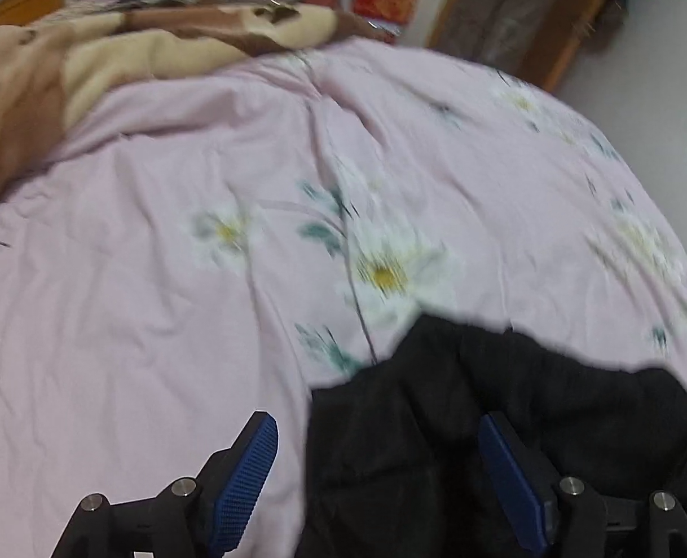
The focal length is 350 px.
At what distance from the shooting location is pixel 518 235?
0.411 m

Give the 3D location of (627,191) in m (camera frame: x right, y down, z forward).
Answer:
(0.616, -0.223, 0.563)

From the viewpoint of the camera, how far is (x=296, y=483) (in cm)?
21.2

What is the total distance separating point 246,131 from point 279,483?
431 millimetres

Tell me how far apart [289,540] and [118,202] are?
1.250 ft

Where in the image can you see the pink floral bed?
[159, 296]

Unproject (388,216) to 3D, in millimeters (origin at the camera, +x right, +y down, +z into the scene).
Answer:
(50, -70, 381)

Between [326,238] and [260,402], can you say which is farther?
[326,238]

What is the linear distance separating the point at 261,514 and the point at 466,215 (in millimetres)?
391

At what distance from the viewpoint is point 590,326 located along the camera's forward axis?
352mm

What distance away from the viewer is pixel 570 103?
6.050 ft

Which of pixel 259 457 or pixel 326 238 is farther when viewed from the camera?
pixel 326 238

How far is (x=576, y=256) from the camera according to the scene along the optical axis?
41.2 cm

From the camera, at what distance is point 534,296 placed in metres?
0.363

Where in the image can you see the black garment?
[443, 428]

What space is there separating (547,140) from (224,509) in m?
0.863

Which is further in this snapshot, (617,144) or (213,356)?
(617,144)

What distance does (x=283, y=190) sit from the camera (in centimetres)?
35.7

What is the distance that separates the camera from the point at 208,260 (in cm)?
30.5
